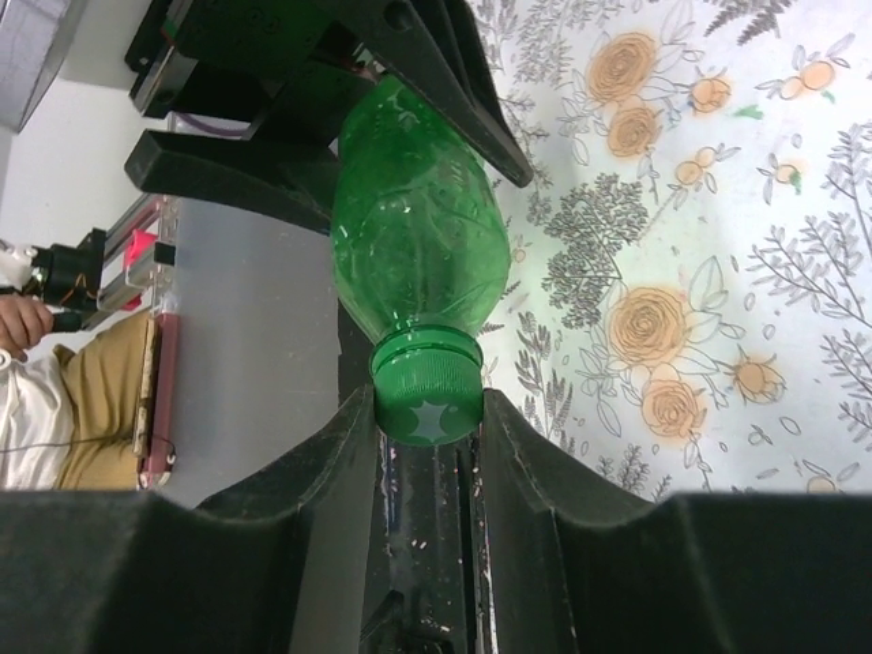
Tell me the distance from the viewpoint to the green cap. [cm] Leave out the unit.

13.7

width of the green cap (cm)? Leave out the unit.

2.8

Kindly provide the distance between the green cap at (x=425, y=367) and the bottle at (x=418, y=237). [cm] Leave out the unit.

4.4

